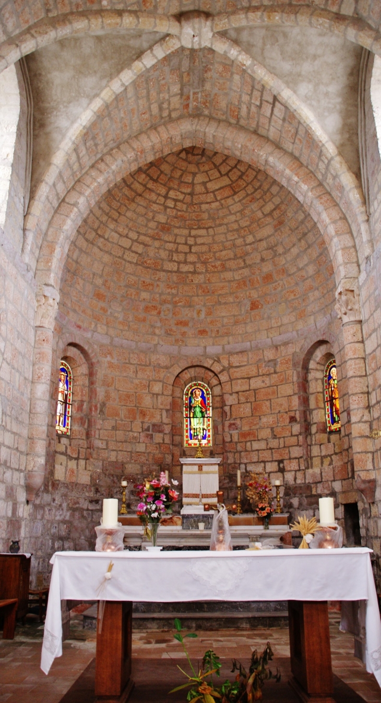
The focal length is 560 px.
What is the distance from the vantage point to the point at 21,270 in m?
8.23

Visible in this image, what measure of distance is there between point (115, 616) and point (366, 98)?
26.3ft

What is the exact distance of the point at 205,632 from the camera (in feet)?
21.5

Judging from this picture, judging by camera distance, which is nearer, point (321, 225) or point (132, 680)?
point (132, 680)

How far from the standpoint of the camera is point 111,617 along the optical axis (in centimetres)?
390

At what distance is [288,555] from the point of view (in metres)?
3.87

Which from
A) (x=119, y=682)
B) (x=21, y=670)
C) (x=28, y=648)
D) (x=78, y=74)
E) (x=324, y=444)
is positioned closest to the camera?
(x=119, y=682)

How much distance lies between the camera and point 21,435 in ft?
26.8

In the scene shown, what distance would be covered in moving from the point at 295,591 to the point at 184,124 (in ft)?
28.8

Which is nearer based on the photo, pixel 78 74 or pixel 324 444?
pixel 78 74

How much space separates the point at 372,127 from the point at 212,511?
646 centimetres

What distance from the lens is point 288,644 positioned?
578 centimetres

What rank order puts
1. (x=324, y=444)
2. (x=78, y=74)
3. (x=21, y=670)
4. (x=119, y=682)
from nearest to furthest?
(x=119, y=682)
(x=21, y=670)
(x=78, y=74)
(x=324, y=444)

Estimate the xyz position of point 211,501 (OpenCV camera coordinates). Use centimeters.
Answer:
(37, 262, 983)

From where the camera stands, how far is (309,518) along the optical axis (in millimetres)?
10305

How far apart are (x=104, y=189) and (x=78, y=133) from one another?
1.35m

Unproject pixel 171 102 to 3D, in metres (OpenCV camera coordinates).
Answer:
(-0.33, -4.38, 9.91)

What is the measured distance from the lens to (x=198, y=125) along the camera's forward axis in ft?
34.1

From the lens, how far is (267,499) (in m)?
10.1

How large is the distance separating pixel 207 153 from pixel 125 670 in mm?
10224

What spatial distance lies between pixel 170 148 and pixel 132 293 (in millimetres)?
3228

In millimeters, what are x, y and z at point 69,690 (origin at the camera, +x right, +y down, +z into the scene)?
(-878, 2458, 4078)

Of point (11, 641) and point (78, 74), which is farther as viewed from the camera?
point (78, 74)
